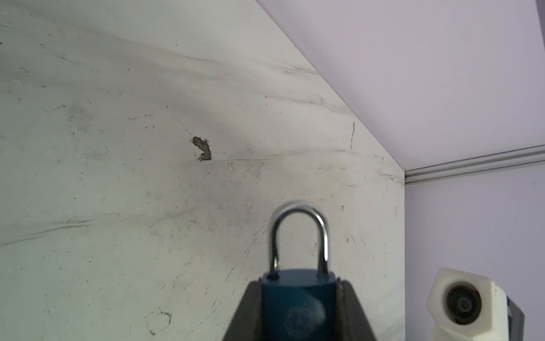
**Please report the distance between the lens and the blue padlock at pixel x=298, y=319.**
Estimated at 7.9cm.

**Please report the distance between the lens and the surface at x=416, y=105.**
Estimated at 58.1cm.

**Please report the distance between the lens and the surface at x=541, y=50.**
Estimated at 40.8cm.

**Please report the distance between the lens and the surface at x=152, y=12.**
Estimated at 33.0cm.

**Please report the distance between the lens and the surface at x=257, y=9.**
Estimated at 45.6cm.

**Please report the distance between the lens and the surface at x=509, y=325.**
Estimated at 14.5cm.

